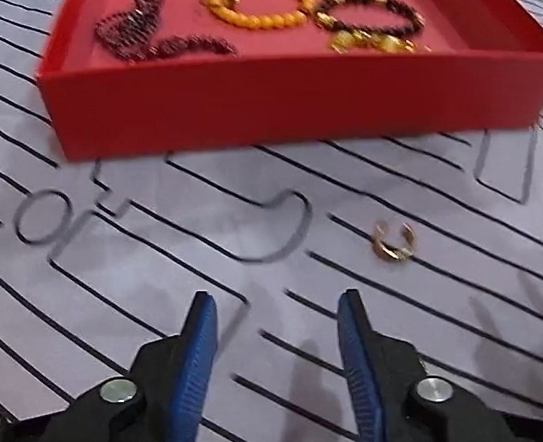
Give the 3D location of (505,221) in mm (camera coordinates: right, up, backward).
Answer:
(105, -2, -190)

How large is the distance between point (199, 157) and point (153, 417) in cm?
13.7

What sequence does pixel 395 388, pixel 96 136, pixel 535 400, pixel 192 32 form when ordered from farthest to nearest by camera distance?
pixel 192 32
pixel 96 136
pixel 535 400
pixel 395 388

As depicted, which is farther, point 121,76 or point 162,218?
point 162,218

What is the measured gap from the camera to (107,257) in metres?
0.168

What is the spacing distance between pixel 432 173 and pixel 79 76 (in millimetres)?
155

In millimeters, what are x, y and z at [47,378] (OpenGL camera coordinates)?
(-76, -55, -139)

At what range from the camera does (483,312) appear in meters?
0.165

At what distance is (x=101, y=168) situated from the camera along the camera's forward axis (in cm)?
19.1

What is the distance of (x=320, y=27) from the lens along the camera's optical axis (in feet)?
0.855

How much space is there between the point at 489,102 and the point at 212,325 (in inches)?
6.56

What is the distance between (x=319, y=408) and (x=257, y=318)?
0.038 meters

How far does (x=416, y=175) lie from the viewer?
0.656 ft

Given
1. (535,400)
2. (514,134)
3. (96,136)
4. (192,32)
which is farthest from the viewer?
(192,32)

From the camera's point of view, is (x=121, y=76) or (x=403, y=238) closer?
(x=121, y=76)

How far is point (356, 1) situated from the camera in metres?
0.281

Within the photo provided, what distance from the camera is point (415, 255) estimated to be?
0.584 feet

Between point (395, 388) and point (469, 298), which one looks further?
point (469, 298)

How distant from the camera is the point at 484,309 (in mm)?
166

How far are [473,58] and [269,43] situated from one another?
11.8 cm

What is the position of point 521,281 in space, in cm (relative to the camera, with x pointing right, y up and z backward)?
(10.4, -2.7, -17.3)

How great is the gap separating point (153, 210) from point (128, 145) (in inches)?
1.22

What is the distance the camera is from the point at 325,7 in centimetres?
26.8
